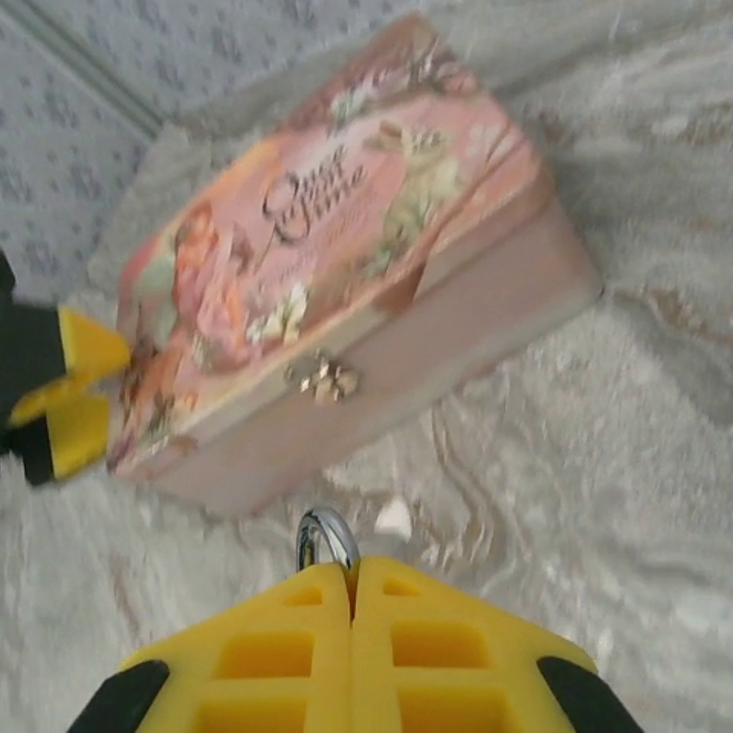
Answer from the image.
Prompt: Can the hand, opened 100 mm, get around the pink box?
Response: No

